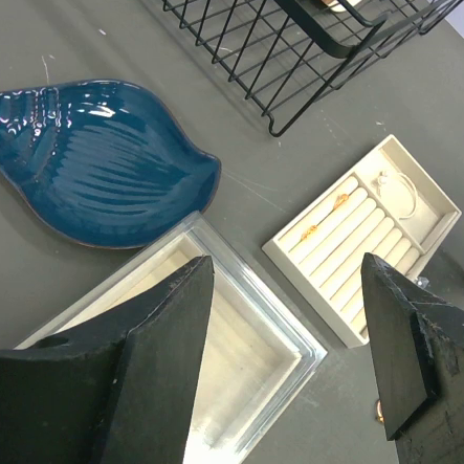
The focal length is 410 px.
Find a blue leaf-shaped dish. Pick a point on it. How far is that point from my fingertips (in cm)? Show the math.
Where the fingertips would meet: pixel (285, 266), depth ~ 14.9 cm
Blue leaf-shaped dish: pixel (96, 155), depth ~ 36.3 cm
Ahead = object depth - fingertip depth = 36.3 - 14.9 = 21.4 cm
Right of the fingertips ~ -16.7 cm
Down from the fingertips ~ -7.1 cm
Total distance = sqrt(ahead**2 + right**2 + down**2) = sqrt(21.4**2 + (-16.7)**2 + (-7.1)**2) = 28.1 cm
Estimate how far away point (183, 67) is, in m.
0.454
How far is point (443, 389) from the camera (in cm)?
7.1
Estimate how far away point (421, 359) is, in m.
0.082
